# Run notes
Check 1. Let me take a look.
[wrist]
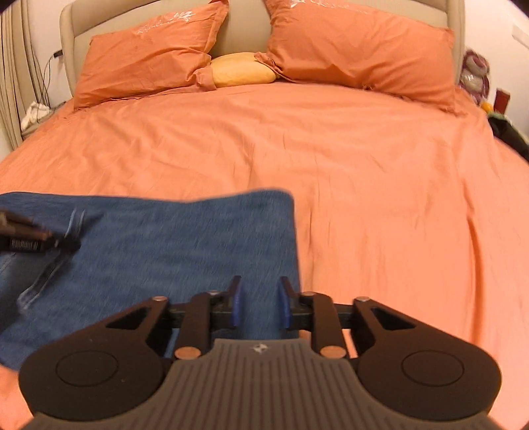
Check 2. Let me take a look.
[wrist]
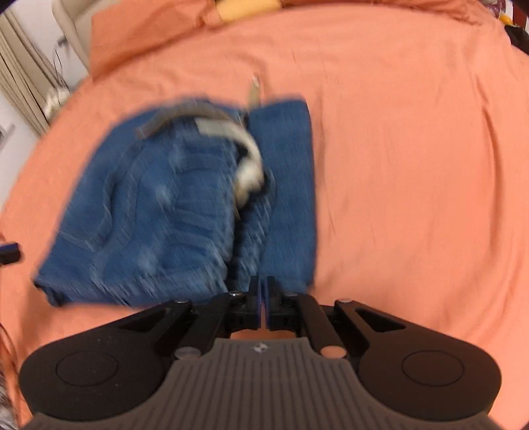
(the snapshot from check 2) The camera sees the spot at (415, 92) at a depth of 24.3 cm.
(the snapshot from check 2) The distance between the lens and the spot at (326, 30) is 38.6 cm.
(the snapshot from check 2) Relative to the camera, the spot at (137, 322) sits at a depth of 6.6 cm.
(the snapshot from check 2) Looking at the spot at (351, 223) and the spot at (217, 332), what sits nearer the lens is the spot at (217, 332).
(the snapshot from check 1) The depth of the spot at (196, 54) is 64.4 cm.
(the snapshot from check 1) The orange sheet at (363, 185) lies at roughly 31.3 cm from the camera.
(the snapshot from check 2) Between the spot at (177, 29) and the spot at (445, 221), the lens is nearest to the spot at (445, 221).
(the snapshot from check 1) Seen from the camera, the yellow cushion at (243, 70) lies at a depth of 64.6 cm.
